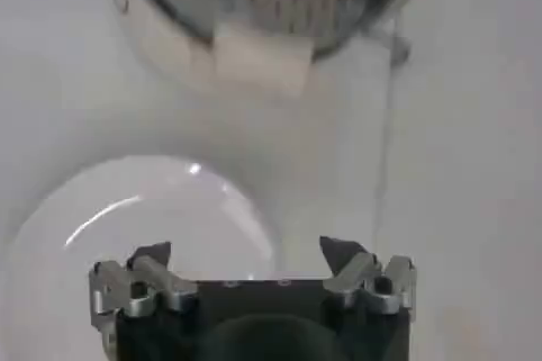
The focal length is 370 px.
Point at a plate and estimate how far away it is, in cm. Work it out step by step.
Location: (142, 200)
Edges: (1, 311), (241, 193)
Span in pixels = sqrt((241 - 1)^2 + (311 - 193)^2) = 267 px
Actual span: about 28.8 cm
Distance from the camera = focal length * actual span / span in pixels = 370 * 28.8 / 267 = 39.9 cm
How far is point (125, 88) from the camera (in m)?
0.45
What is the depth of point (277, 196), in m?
0.50
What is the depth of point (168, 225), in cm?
44.6
